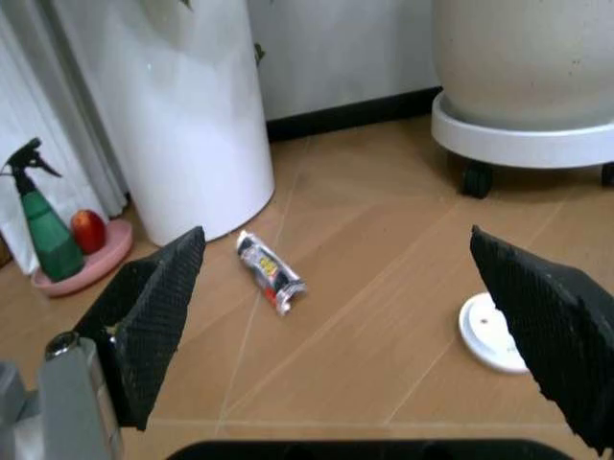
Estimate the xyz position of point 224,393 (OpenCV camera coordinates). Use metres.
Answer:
(-0.107, 0.159, 0.411)

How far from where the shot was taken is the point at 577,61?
1.477 ft

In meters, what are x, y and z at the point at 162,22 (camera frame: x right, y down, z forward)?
(-0.245, -0.273, 0.531)

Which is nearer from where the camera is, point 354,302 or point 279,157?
point 354,302

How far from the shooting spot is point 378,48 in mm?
959

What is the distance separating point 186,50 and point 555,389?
61.9 centimetres

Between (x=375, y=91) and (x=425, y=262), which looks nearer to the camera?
(x=425, y=262)

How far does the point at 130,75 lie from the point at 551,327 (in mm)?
649

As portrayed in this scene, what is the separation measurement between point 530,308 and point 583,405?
2.1cm

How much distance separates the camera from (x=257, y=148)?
2.362 feet

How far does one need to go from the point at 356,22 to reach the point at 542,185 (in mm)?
620

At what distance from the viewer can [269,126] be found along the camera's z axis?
1088 millimetres

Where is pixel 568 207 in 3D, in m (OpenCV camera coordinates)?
(0.453, -0.034, 0.529)

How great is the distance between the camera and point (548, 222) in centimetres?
51.3

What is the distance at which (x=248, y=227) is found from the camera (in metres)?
0.705

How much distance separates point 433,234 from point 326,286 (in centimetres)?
20.7

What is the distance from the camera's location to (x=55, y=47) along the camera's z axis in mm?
741

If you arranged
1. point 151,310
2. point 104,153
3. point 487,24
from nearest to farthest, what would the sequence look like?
point 151,310, point 487,24, point 104,153

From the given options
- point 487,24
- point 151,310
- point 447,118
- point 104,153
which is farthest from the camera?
point 104,153

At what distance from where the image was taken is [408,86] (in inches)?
38.83

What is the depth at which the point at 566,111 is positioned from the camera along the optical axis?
0.488 m

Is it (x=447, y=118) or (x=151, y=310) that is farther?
(x=447, y=118)

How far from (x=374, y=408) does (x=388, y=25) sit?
34.11 inches
